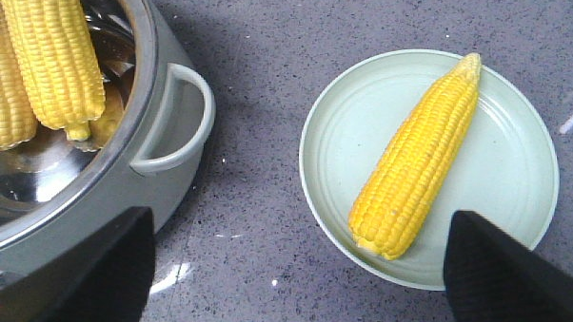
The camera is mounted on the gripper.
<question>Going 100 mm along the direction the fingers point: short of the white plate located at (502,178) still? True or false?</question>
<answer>True.</answer>
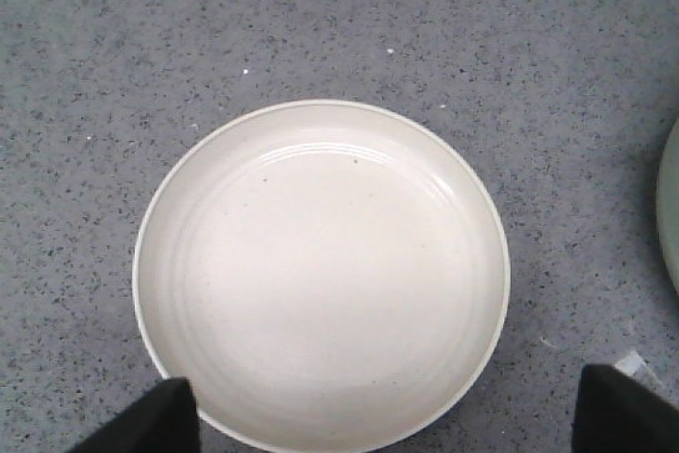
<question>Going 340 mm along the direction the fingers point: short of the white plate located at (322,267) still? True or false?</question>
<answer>False.</answer>
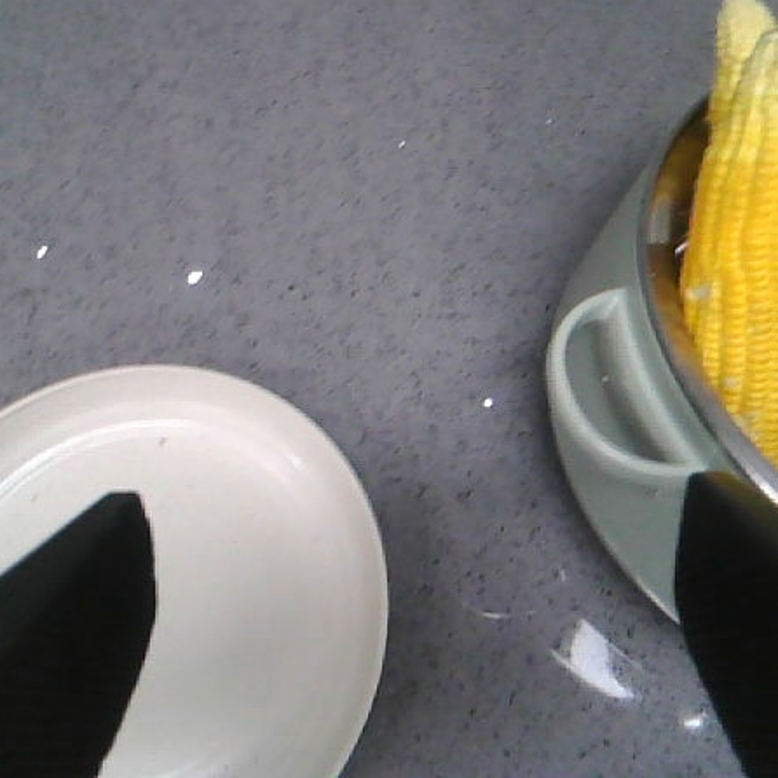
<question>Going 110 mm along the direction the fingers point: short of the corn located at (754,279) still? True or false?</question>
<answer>True.</answer>
